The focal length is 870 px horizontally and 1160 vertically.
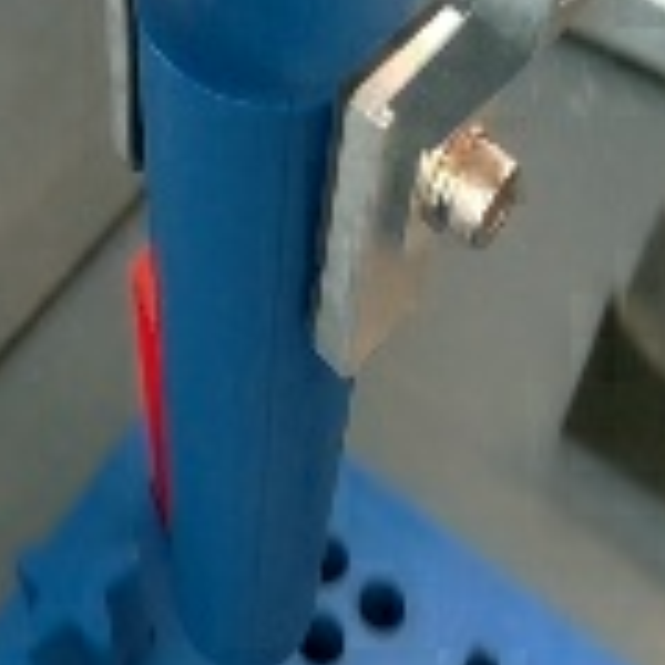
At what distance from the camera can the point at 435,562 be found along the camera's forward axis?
13.88 inches

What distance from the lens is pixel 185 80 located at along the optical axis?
4.76 inches

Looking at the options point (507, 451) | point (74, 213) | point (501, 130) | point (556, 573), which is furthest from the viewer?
point (501, 130)

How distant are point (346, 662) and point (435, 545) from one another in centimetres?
5.4

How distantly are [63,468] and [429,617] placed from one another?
0.189m

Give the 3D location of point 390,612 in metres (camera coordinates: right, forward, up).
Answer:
(0.023, 0.359, -0.086)

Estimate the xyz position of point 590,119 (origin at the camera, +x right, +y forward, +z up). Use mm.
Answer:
(157, 573, 99)

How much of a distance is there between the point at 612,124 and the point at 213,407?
1.520 ft

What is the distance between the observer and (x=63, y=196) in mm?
471

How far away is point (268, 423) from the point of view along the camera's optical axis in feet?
0.548

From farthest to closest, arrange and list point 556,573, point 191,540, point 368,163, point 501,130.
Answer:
point 501,130 → point 556,573 → point 191,540 → point 368,163

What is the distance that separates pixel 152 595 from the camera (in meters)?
0.334

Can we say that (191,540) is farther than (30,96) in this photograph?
No

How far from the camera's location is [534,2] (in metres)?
0.108

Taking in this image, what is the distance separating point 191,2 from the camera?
0.129m

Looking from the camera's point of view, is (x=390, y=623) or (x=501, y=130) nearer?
(x=390, y=623)

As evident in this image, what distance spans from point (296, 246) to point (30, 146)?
36.3 cm

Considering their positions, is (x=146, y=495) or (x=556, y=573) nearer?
(x=146, y=495)

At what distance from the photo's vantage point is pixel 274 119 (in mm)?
120

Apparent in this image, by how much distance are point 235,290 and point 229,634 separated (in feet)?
0.353

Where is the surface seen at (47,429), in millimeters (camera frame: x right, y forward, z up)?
(-145, 427, -37)

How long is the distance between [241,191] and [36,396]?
34.0cm

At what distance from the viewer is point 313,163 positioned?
128mm
